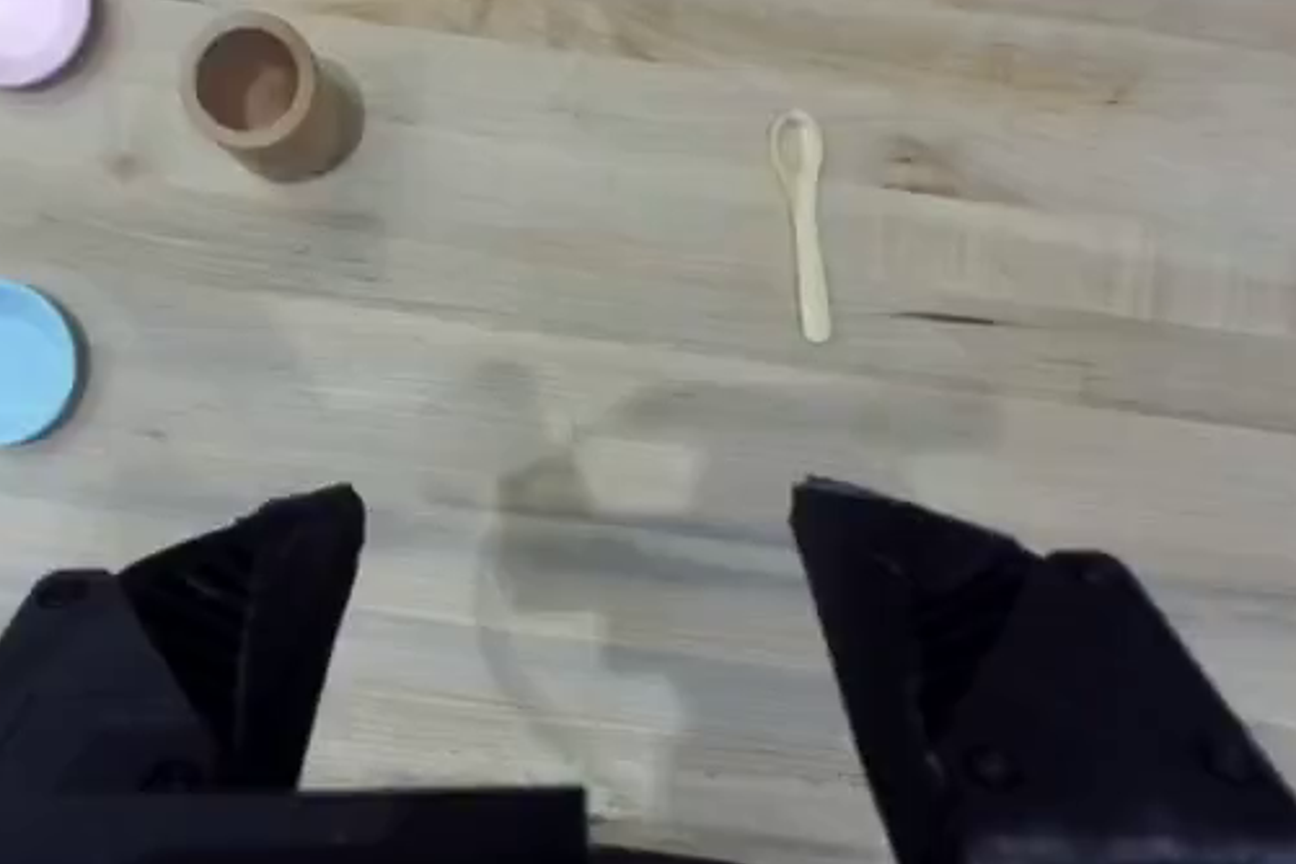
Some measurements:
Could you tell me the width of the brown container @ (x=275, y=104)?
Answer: The brown container @ (x=275, y=104): about 5.4 centimeters.
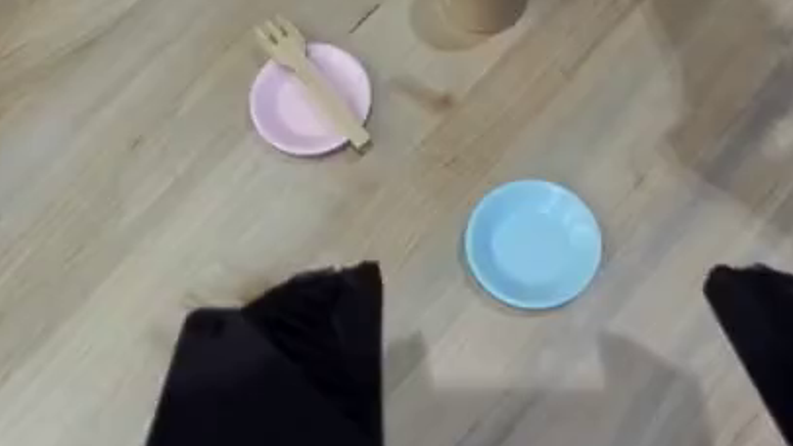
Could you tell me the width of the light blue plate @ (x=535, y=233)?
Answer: The light blue plate @ (x=535, y=233): about 8.0 centimeters.
